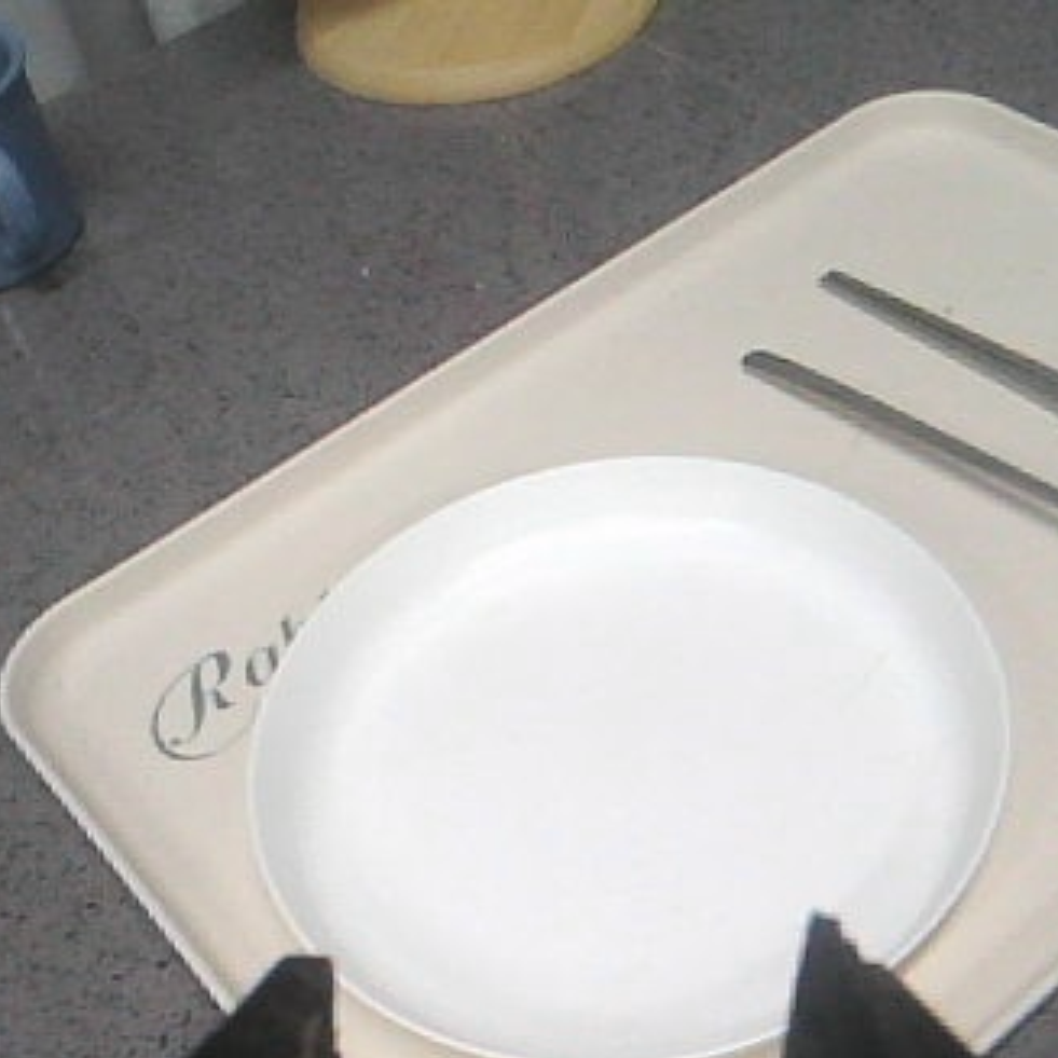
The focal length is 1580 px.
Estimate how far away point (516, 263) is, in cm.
54.1
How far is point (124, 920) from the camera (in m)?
0.39
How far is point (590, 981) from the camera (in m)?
0.36
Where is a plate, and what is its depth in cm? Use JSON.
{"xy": [639, 713], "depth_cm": 40.5}
